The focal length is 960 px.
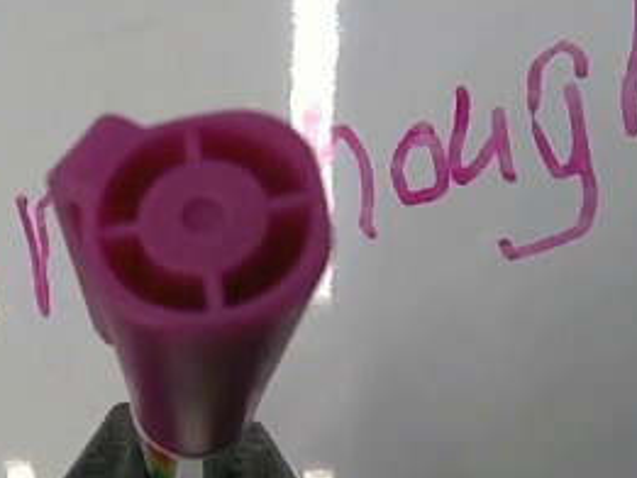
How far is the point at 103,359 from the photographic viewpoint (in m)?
0.220

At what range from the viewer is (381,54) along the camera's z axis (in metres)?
0.197

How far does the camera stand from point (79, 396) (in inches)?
8.82

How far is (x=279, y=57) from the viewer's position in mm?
203

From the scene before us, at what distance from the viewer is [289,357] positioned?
0.663ft

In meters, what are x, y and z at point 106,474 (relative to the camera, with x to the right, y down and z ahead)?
(-0.025, 0.028, 0.109)

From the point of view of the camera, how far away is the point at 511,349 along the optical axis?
0.617 feet

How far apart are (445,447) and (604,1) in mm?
88

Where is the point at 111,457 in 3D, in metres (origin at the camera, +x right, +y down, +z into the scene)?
(-0.026, 0.027, 0.116)

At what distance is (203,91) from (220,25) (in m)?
0.014

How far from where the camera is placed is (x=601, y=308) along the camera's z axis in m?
0.184

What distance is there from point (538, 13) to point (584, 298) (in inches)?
2.12

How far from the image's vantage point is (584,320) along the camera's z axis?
18.5cm

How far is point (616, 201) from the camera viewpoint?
0.185 metres

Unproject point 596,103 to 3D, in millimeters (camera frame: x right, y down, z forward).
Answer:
(50, -24, 185)
